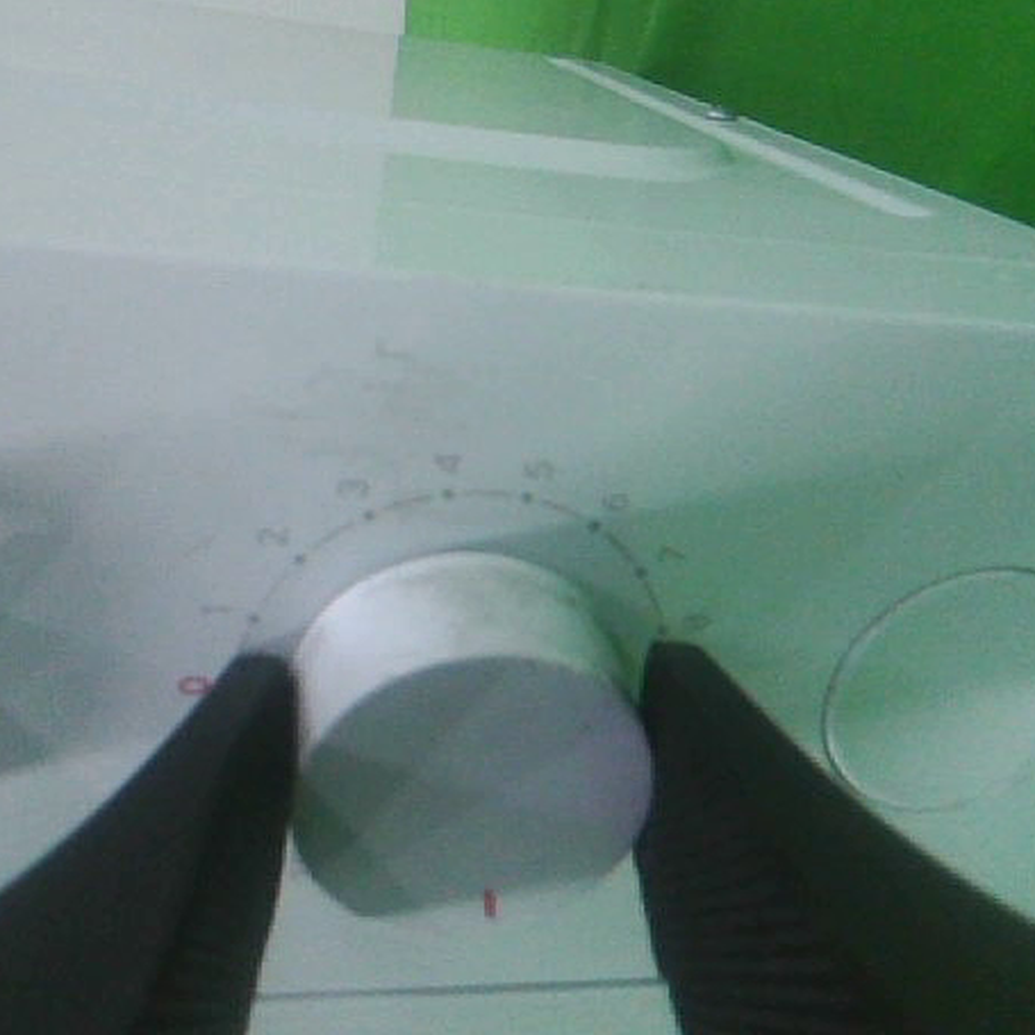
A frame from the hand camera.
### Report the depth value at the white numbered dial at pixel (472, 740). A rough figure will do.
4 inches.

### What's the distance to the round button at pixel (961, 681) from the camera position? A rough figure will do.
5 inches.

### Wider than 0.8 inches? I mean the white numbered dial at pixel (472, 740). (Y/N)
Y.

